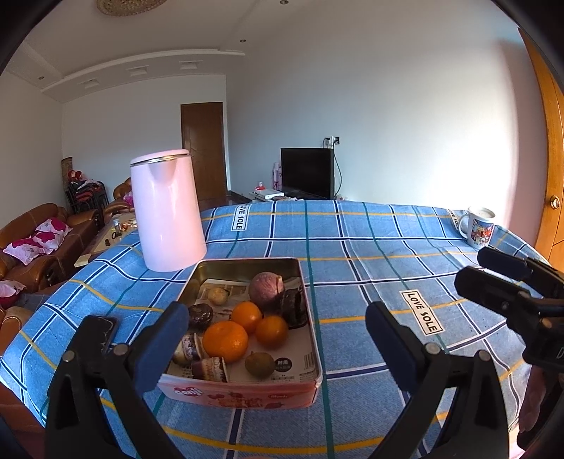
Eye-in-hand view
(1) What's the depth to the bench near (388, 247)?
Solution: The distance between the lens and the bench near (388, 247) is 16.6 in.
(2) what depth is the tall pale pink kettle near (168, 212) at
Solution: The tall pale pink kettle near (168, 212) has a depth from the camera of 13.3 in.
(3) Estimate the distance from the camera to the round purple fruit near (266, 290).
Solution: The camera sees the round purple fruit near (266, 290) at a depth of 9.8 in.
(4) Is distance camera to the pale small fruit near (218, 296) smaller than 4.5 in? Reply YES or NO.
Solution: NO.
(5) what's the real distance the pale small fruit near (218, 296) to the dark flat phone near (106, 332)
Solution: The actual distance between the pale small fruit near (218, 296) and the dark flat phone near (106, 332) is close to 6.8 in.
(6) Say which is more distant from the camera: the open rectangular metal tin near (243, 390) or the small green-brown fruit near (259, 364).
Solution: Comparing the small green-brown fruit near (259, 364) and the open rectangular metal tin near (243, 390), the more distant object is the small green-brown fruit.
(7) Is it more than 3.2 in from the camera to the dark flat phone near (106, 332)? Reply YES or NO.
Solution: YES.
